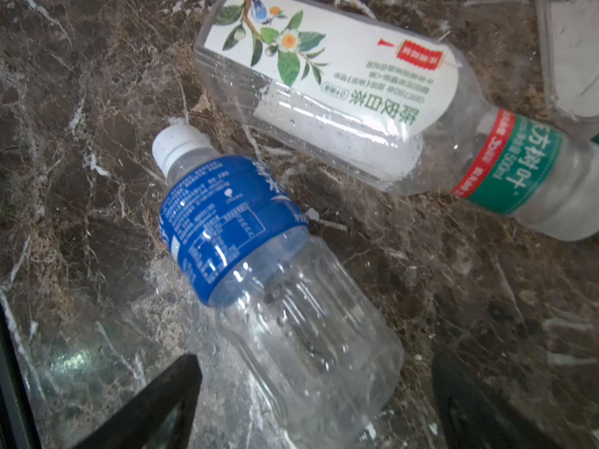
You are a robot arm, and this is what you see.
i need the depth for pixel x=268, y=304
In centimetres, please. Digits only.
9.9
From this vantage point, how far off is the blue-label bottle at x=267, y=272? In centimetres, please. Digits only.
10.2
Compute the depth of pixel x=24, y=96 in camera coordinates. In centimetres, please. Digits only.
23.5
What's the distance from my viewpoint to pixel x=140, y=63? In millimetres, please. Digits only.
215
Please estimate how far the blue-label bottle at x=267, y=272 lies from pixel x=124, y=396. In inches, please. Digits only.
5.9
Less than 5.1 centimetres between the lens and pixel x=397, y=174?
no
